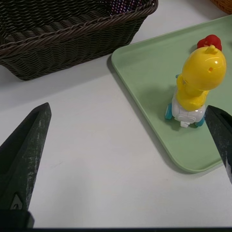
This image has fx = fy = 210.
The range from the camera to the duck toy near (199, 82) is 10in.
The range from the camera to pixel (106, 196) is 11in.
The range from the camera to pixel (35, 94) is 14in.
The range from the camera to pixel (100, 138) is 12in.
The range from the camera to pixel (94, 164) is 11in.
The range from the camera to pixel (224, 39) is 17in.
